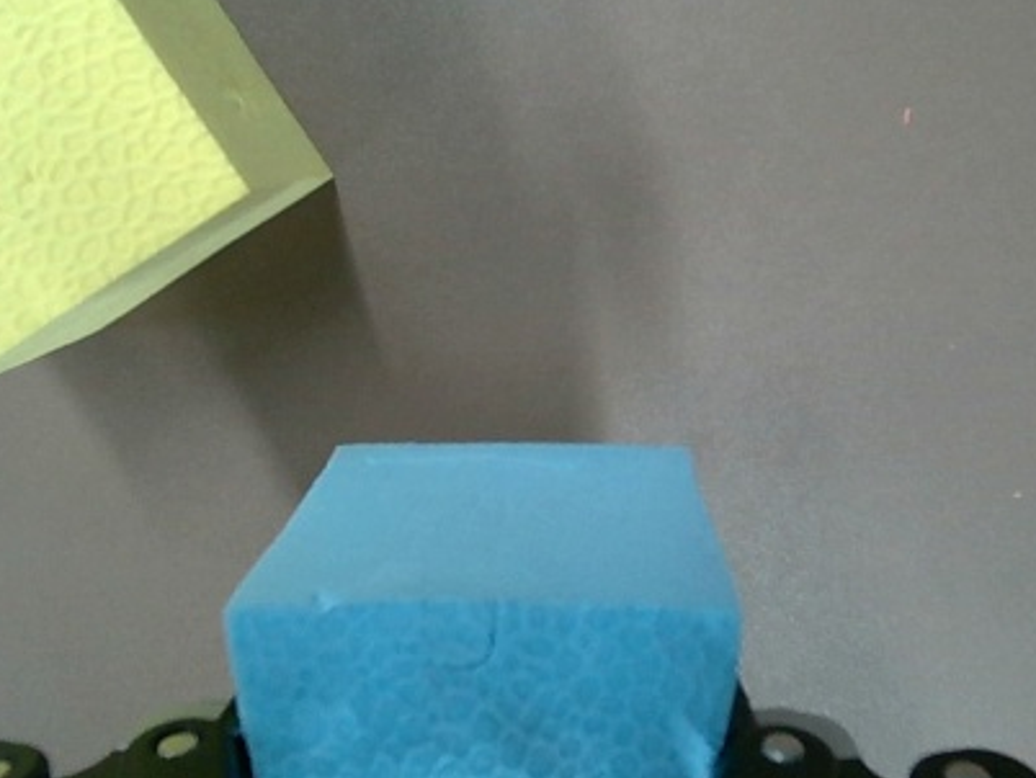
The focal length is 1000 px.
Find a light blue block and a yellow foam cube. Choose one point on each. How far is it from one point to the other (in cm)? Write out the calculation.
Light blue block: pixel (483, 637), depth ≈ 11.4 cm
Yellow foam cube: pixel (6, 122), depth ≈ 14.2 cm
Offset across the image ≈ 9.6 cm
Depth offset = 14.2 − 11.4 = 2.8 cm
Straight-line distance = √(offset across the image² + depth offset²) = √(9.6² + 2.8²) = 10.0 cm
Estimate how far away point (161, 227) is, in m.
0.15
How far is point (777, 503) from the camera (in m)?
0.22
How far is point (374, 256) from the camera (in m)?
0.21
